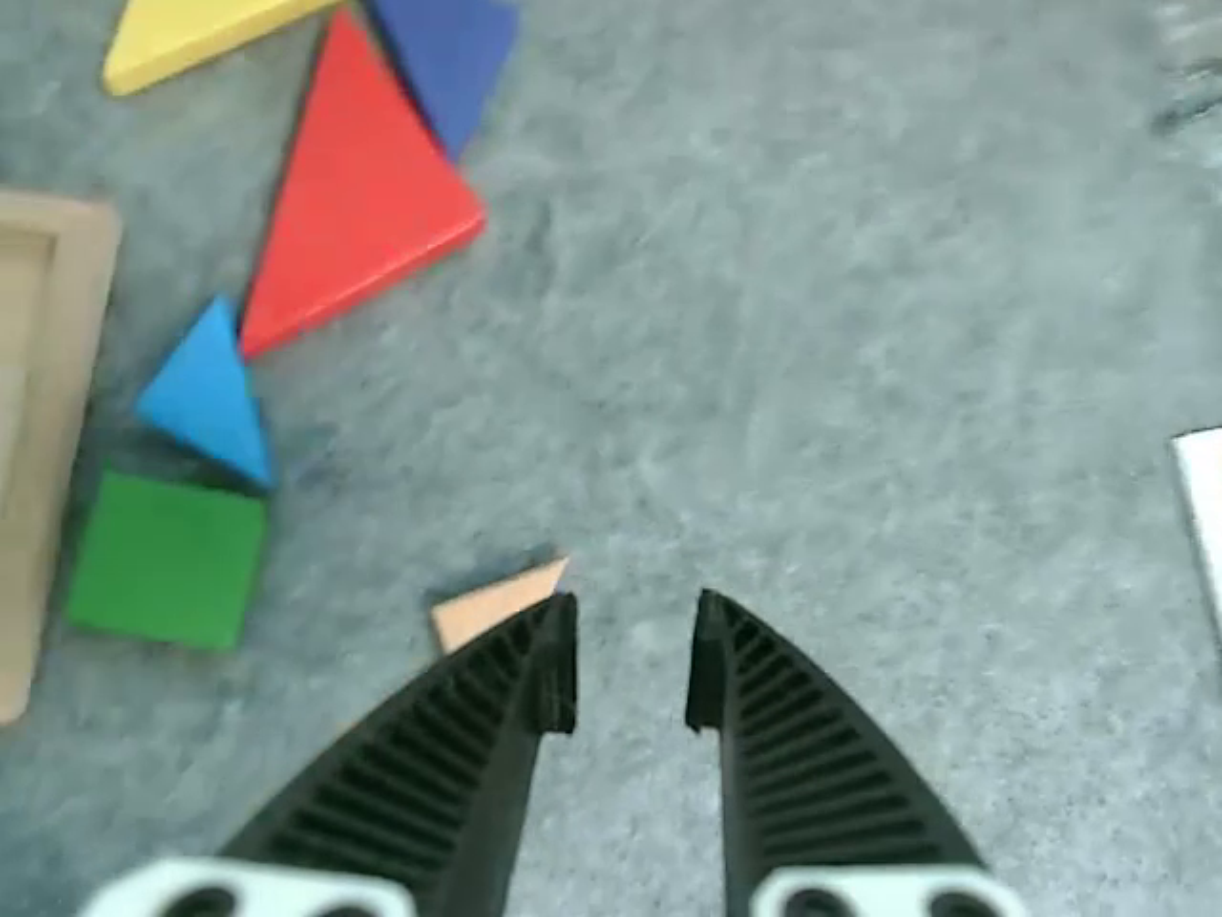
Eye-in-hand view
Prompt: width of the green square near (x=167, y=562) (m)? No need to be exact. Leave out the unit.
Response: 0.04

